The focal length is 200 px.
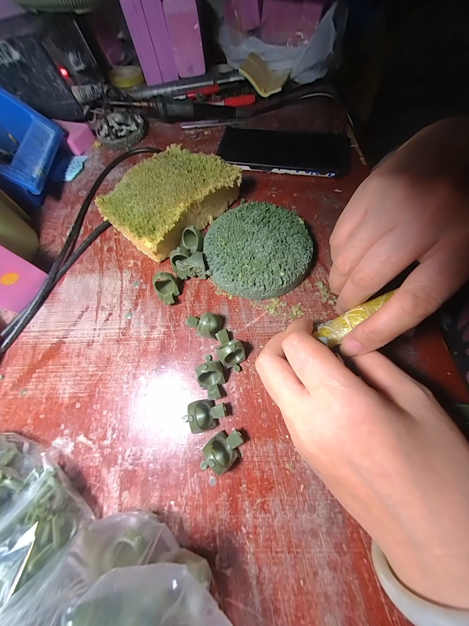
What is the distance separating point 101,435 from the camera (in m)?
0.16

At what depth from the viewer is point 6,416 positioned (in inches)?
6.53

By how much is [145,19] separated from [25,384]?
490 millimetres

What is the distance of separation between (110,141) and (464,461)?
1.494 ft

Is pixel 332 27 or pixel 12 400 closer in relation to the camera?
pixel 12 400

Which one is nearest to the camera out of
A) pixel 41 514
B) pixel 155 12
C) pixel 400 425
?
pixel 400 425

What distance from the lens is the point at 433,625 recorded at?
76 millimetres

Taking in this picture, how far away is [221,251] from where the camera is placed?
0.630 ft

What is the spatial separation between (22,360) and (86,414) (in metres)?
0.08

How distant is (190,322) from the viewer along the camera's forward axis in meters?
0.18

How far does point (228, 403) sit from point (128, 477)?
86 millimetres

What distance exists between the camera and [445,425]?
96 mm

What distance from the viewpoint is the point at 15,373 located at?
17.9cm

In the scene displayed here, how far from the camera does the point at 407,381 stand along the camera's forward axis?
0.371ft

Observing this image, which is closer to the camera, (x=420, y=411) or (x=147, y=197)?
(x=420, y=411)

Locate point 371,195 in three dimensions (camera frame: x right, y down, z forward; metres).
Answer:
(0.081, -0.070, 0.121)

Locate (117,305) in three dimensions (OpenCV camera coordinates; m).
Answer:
(-0.115, -0.007, 0.201)

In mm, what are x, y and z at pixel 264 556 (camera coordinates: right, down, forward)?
(18, 150, 126)

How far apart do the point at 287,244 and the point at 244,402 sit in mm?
144

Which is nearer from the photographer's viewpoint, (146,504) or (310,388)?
(310,388)

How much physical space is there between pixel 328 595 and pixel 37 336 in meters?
0.29

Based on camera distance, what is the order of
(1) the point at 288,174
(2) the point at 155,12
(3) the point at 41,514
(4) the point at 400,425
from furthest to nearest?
(2) the point at 155,12 > (1) the point at 288,174 > (3) the point at 41,514 > (4) the point at 400,425

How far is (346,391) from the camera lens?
95mm
